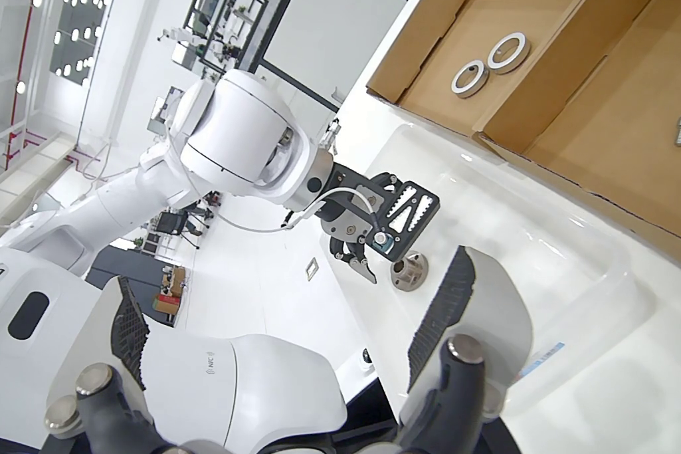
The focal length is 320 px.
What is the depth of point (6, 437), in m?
0.293
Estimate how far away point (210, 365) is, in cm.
44.8
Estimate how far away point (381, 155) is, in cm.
41.3
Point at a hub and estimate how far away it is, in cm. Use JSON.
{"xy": [409, 269], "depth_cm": 41.0}
